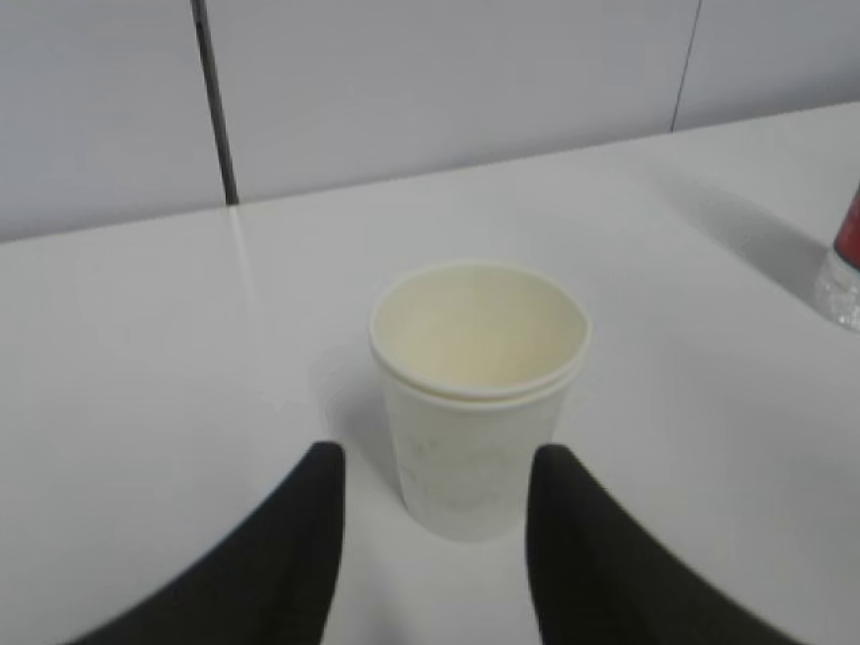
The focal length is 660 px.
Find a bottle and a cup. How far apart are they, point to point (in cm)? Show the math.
Bottle: pixel (837, 285), depth ≈ 35.4 cm
Cup: pixel (464, 402), depth ≈ 19.0 cm
Difference in the image plane ≈ 21.0 cm
Depth difference = 35.4 - 19.0 = 16.4 cm
Straight-line distance = √(difference in the image plane² + depth difference²) = √(21.0² + 16.4²) = 26.6 cm
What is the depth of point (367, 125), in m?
0.474
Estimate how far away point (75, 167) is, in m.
0.413
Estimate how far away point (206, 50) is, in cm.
40.7
